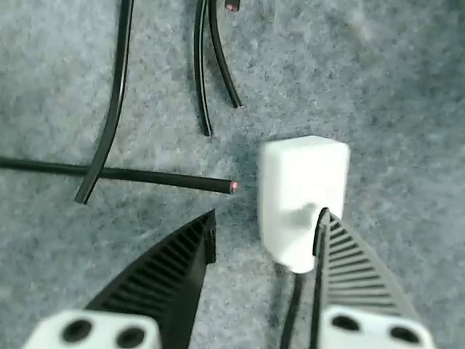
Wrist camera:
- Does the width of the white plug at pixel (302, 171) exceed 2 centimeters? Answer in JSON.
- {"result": true}
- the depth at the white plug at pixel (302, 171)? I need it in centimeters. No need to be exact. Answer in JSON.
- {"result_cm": 14}
